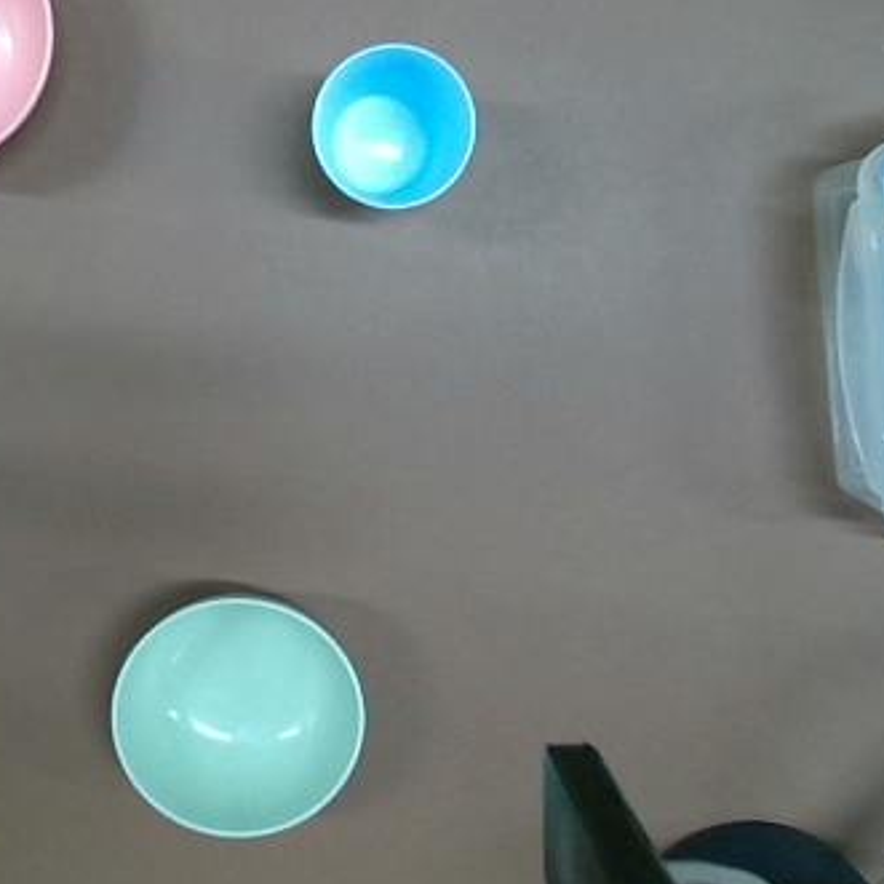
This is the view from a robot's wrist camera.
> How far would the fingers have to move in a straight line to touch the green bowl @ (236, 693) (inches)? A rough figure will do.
Approximately 18 in.
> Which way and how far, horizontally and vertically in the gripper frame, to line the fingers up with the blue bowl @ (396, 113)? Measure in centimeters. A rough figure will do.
You'd move 6 cm right and 16 cm up.
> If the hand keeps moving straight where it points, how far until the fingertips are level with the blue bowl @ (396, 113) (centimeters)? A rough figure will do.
Around 41 cm to go.
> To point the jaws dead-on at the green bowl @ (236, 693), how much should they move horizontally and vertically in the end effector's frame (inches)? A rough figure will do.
You'd move 1 in left and 7 in down.
